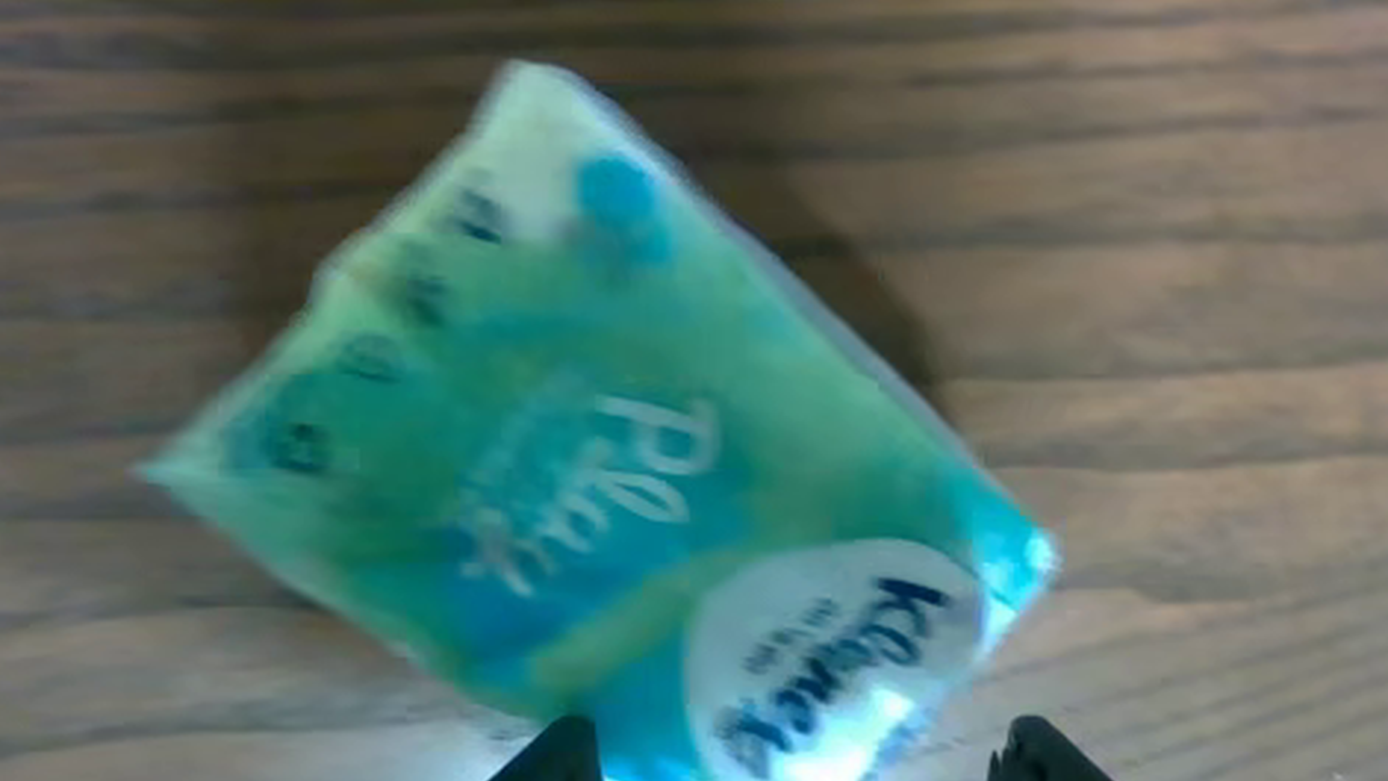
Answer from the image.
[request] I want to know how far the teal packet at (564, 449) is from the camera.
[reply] 8.7 centimeters
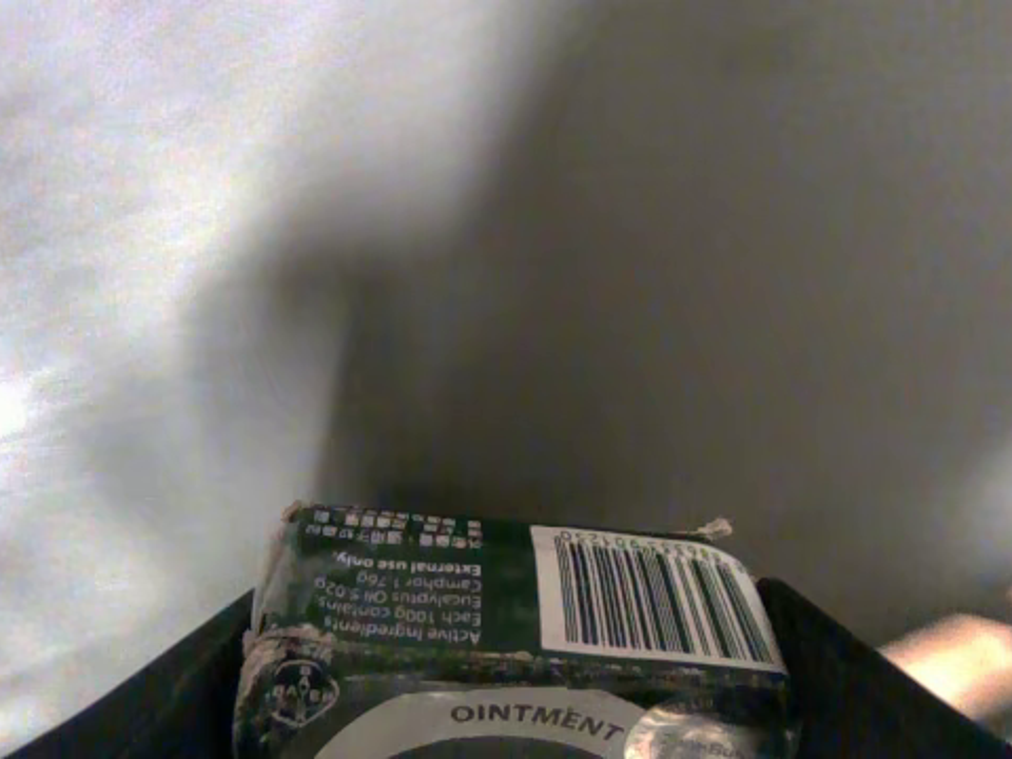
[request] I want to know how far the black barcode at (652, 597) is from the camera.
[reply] 7.3 centimeters
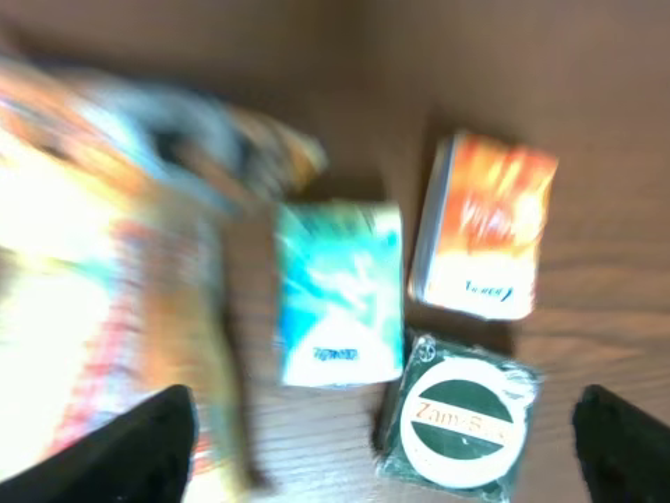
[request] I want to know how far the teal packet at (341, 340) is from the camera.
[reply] 18.9 centimeters
